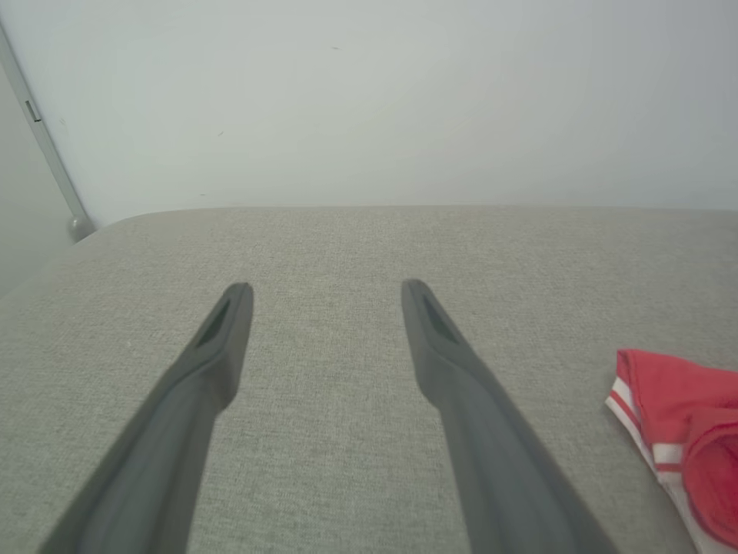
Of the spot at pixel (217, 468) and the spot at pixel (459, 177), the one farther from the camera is the spot at pixel (459, 177).
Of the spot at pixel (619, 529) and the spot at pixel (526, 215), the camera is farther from the spot at pixel (526, 215).
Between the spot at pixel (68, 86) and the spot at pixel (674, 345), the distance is 35.4 inches.
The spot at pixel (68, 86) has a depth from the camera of 23.9 inches.
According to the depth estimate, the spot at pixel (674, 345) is 9.8 inches from the camera.
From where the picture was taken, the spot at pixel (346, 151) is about 24.8 inches away.
